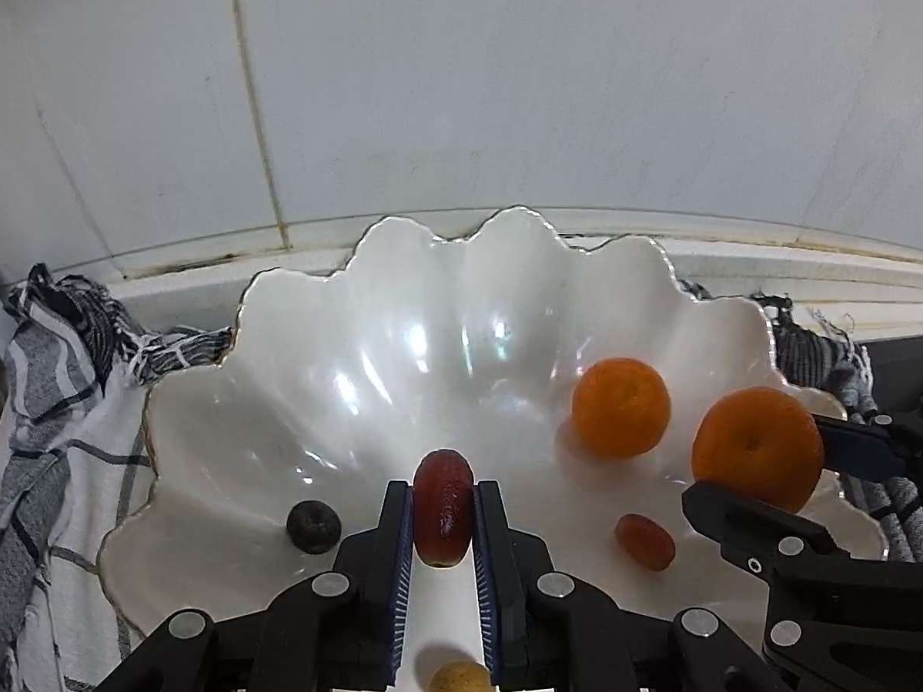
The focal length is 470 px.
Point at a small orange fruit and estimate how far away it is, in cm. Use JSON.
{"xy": [756, 443], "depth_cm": 11.7}
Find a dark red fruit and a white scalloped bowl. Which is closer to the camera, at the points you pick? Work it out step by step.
Dark red fruit: pixel (444, 475), depth ≈ 12.0 cm
White scalloped bowl: pixel (431, 342), depth ≈ 21.7 cm
Compare the depths: 12.0 < 21.7
Closer: dark red fruit
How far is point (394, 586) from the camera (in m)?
0.079
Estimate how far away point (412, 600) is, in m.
0.169
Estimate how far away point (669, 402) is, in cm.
19.2
